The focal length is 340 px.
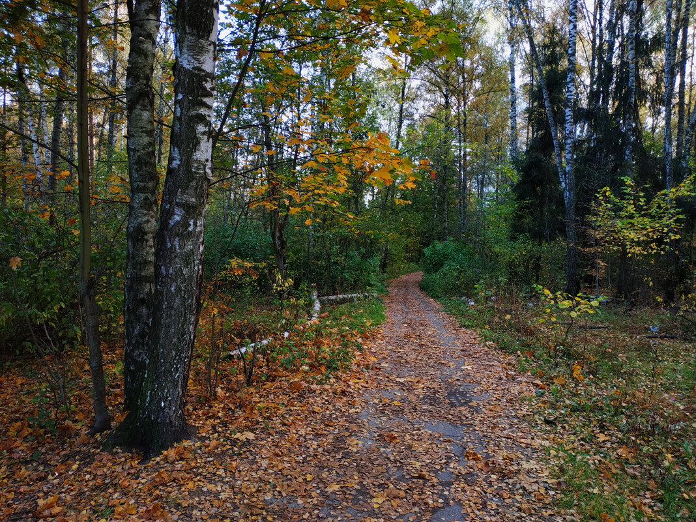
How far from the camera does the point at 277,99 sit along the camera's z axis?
205 inches

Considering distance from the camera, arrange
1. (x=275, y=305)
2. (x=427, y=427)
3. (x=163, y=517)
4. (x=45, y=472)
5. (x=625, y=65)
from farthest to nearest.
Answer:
(x=625, y=65), (x=275, y=305), (x=427, y=427), (x=45, y=472), (x=163, y=517)

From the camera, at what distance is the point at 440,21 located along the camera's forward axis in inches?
113

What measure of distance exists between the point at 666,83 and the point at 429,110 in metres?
13.9

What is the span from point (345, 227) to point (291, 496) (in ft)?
32.0

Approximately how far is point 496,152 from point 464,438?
92.5ft

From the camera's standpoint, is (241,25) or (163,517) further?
(241,25)

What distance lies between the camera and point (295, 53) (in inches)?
167

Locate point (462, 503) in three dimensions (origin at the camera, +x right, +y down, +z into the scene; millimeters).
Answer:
(952, 2019, 2826)

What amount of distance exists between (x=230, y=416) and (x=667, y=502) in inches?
167

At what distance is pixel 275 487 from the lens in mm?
2922

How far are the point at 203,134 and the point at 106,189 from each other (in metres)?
5.50

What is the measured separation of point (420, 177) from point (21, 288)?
556cm

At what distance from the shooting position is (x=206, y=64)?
10.2 ft

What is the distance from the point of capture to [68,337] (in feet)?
16.4

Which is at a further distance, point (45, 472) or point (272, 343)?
point (272, 343)

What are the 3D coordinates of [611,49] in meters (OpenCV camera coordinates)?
(11.37, -9.10, 14.63)

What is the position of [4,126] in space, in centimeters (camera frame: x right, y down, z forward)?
(-238, -93, 236)

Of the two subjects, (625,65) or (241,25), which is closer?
(241,25)

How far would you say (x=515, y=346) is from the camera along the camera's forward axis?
7.21m

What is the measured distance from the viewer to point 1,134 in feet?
14.1

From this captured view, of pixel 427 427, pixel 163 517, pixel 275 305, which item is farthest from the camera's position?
pixel 275 305

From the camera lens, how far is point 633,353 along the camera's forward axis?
7062mm
